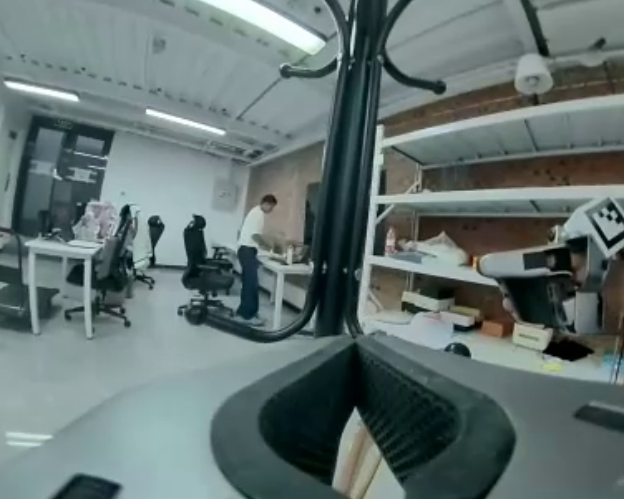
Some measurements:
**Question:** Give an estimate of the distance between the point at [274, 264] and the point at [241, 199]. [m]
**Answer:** 3.020 m.

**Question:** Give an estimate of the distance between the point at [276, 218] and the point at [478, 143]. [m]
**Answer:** 3.397 m.

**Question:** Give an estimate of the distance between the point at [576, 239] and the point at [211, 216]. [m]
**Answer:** 5.570 m.

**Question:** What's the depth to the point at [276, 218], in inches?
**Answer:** 167.9 in.

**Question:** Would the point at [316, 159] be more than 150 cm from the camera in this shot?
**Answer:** Yes.

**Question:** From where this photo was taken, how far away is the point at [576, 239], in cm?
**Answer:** 19.8 cm.

